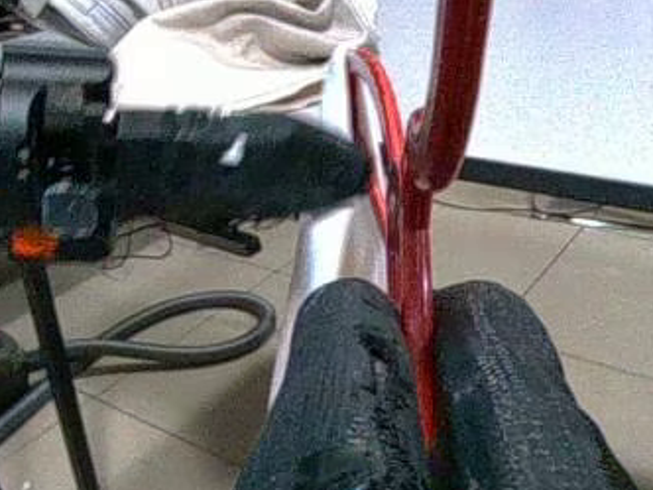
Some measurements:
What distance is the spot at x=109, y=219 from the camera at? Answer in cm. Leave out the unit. 24.2
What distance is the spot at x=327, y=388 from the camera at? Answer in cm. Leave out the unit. 6.8
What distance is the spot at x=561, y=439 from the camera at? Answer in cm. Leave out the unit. 6.5
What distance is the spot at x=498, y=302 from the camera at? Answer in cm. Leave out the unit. 8.8
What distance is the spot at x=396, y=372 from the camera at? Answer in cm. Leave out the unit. 7.0
